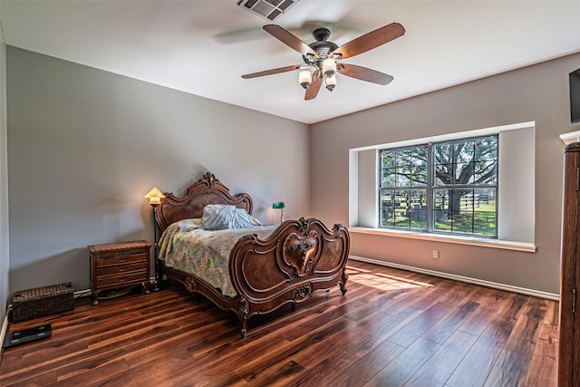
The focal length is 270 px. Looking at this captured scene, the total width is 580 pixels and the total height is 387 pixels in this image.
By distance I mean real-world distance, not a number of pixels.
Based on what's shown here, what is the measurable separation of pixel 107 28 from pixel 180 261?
2.51 m

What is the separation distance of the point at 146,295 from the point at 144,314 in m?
0.61

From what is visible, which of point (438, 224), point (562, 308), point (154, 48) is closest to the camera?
point (562, 308)

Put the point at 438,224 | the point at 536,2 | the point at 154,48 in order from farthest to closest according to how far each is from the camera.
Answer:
the point at 438,224, the point at 154,48, the point at 536,2

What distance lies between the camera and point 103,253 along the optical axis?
10.2 feet

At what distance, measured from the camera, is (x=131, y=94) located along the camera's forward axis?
365 centimetres

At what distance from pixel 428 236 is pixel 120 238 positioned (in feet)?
14.5

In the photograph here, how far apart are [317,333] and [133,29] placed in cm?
327

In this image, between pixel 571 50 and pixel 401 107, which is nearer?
pixel 571 50

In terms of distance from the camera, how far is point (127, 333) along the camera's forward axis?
247cm

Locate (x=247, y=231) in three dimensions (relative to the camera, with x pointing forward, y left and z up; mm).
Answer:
(3434, 530, -479)

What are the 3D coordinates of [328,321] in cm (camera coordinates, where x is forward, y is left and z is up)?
(270, -38, -126)

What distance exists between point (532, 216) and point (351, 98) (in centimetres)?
294

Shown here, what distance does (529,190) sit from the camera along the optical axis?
355 centimetres

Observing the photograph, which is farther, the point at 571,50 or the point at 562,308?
the point at 571,50

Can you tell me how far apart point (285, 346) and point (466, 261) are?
3.01m

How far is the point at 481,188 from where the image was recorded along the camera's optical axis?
3.99 metres

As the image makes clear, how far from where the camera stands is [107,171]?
11.4 feet

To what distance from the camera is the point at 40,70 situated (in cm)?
303

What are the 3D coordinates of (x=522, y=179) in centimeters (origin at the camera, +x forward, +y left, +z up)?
(361, -308, 18)

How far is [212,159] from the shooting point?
14.5ft

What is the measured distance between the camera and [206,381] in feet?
6.05
